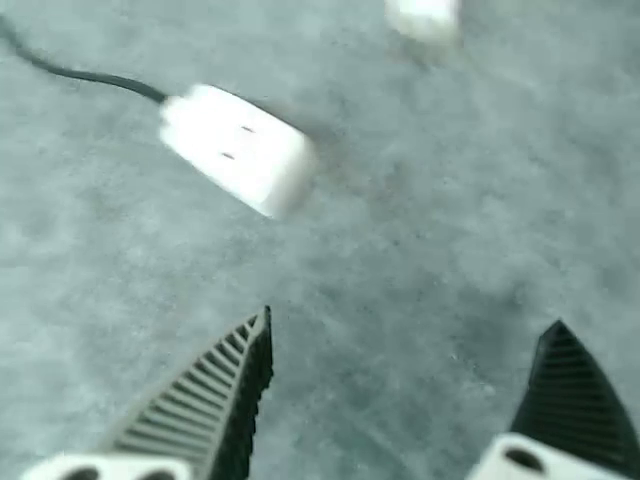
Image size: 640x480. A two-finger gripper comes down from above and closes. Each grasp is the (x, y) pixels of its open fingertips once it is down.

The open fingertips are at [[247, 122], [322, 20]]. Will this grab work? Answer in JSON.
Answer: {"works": false, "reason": "finger_hits_object"}

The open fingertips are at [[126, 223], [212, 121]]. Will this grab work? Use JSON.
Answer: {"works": false, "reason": "finger_hits_object"}

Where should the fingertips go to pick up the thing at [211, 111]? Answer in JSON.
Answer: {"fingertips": [[195, 204], [275, 98]]}

